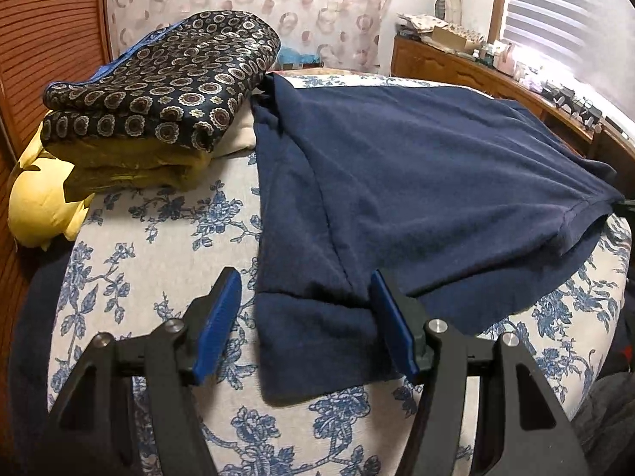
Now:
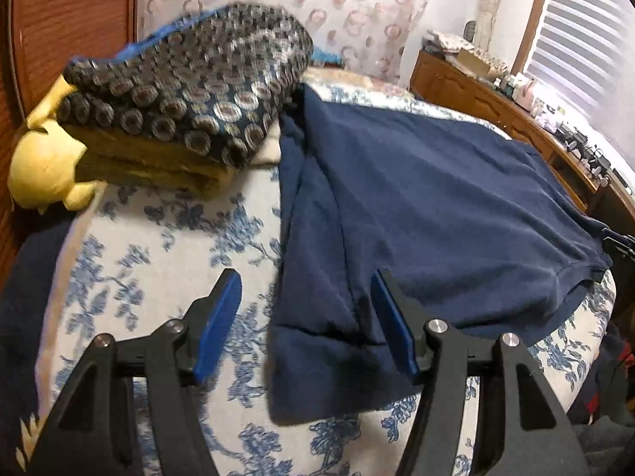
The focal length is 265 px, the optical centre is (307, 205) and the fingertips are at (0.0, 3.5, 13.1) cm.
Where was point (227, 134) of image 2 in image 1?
[192, 118]
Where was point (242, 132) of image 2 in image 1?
[208, 115]
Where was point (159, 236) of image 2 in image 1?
[143, 230]
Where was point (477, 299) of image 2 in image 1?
[481, 242]
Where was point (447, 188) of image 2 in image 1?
[433, 146]
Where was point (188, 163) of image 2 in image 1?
[163, 157]
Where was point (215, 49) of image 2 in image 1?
[181, 54]
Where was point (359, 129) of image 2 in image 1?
[333, 105]
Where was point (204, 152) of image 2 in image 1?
[173, 140]
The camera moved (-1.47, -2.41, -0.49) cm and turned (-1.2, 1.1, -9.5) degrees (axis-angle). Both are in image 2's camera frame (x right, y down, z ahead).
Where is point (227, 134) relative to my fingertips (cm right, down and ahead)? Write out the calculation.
In image 1: (192, 118)
Lens distortion: too large to triangulate
Estimated depth: about 13.7 cm
Right of the camera: about -4.4 cm
Down from the camera: about -3.9 cm
From the fingertips = (right, down, depth) - fingertips = (-4.4, -3.9, 13.7) - (0.0, 3.5, 13.1) = (-4.4, -7.4, 0.6) cm
Between the fingers? no
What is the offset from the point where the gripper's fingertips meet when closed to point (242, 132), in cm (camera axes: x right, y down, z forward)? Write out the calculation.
In image 1: (208, 115)
Lens distortion: too large to triangulate
Estimated depth: about 14.4 cm
Right of the camera: about -3.7 cm
Down from the camera: about -4.1 cm
From the fingertips = (right, down, depth) - fingertips = (-3.7, -4.1, 14.4) - (0.0, 3.5, 13.1) = (-3.7, -7.6, 1.3) cm
Between the fingers? no
